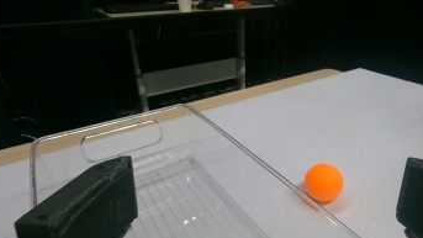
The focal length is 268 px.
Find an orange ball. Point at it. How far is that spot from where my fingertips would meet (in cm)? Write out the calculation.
Where the fingertips would meet: at (267, 163), depth ≈ 11.2 cm
Orange ball: at (323, 184), depth ≈ 26.8 cm
Forward = object depth - fingertip depth = 26.8 - 11.2 = 15.6 cm
Right of the fingertips ≈ 7.2 cm
Down from the fingertips ≈ 3.1 cm
Straight-line distance = √(forward² + right² + down²) = √(15.6² + 7.2² + 3.1²) = 17.5 cm
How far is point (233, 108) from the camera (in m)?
0.492
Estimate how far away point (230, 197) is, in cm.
29.2
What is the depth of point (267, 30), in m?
2.130
